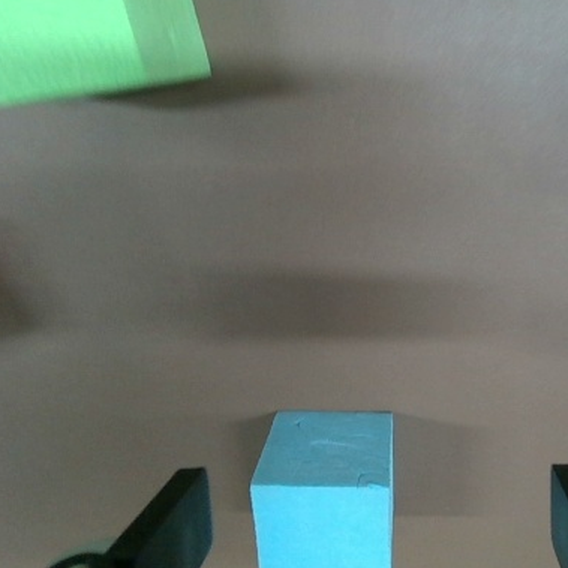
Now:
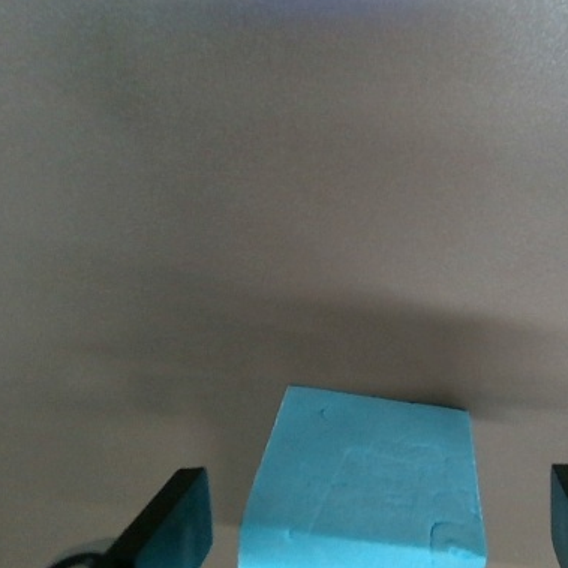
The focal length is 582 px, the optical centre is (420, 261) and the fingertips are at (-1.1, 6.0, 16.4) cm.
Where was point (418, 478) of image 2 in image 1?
[354, 453]
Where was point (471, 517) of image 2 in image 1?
[383, 470]
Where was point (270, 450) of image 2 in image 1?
[267, 446]
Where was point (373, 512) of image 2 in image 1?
[326, 472]
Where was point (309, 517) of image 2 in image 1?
[289, 479]
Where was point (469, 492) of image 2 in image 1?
[385, 457]
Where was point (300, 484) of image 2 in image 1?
[284, 463]
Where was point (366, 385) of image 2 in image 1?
[326, 407]
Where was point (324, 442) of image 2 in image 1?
[299, 439]
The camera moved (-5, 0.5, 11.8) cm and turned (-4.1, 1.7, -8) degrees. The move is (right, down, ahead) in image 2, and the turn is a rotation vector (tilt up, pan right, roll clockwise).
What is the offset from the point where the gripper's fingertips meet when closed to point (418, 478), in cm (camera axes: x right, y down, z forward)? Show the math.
In image 1: (354, 453)
Lens distortion: small
Corrected for the turn = (354, 453) rotated by (4.1, -1.7, 8) degrees = (315, 397)
Shift in x = 315 - 418 = -103 px
Pixels from centre = 315 - 420 = -105 px
Depth = (focal length * move right - pixels from centre * move ahead) / shift = (582 * (-5) - (-105) * 11.8) / (-103) = (-2910 - (-1239)) / (-103) = -1671 / (-103) = 16.2 cm
Right of the camera = (x - centre x) * depth / focal length = (418 - 420) * 16.2 / 582 = -0.1 cm
Down from the camera = (y - centre y) * depth / focal length = (478 - 261) * 16.2 / 582 = 6.0 cm
Offset = (right, down, depth) - fingertips = (-0.1, 6.0, 16.2) - (-1.1, 6.0, 16.4) = (1.0, 0.0, -0.2) cm
If I closed now, would that point be between the fingertips? yes
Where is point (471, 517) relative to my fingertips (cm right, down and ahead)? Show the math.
In image 1: (383, 470)
Lens distortion: small
Corrected for the turn = (383, 470) rotated by (4.1, -1.7, 8) degrees = (341, 417)
Shift in x = 341 - 471 = -130 px
Pixels from centre = 341 - 420 = -79 px
Depth = (focal length * move right - pixels from centre * move ahead) / shift = (582 * (-5) - (-79) * 11.8) / (-130) = (-2910 - (-932.2)) / (-130) = -1977.8 / (-130) = 15.2 cm
Right of the camera = (x - centre x) * depth / focal length = (471 - 420) * 15.2 / 582 = 1.3 cm
Down from the camera = (y - centre y) * depth / focal length = (517 - 261) * 15.2 / 582 = 6.7 cm
Offset = (right, down, depth) - fingertips = (1.3, 6.7, 15.2) - (-1.1, 6.0, 16.4) = (2.4, 0.7, -1.2) cm
If I closed now, would that point be between the fingertips? maybe
